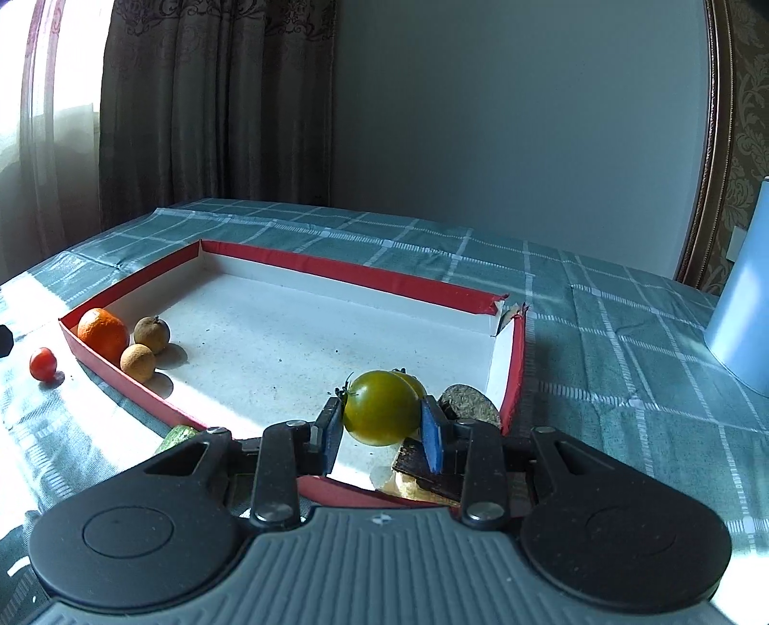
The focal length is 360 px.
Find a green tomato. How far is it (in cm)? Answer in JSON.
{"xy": [379, 406], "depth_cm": 13.2}
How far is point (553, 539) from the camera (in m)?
0.045
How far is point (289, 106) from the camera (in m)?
1.034
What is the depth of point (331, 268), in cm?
30.8
